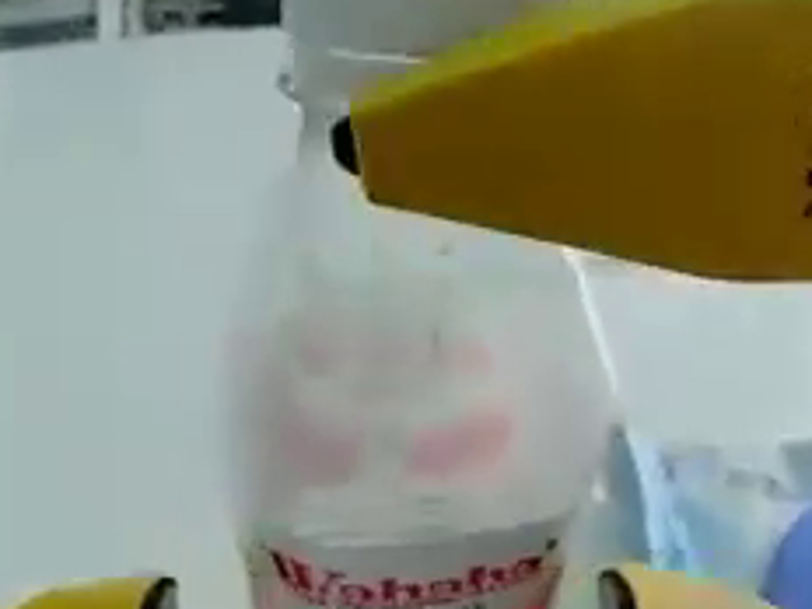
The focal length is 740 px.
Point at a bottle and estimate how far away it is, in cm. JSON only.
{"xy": [421, 397], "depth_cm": 8.1}
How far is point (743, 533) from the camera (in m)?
0.202
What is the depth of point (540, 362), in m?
0.085
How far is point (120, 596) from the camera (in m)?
0.097
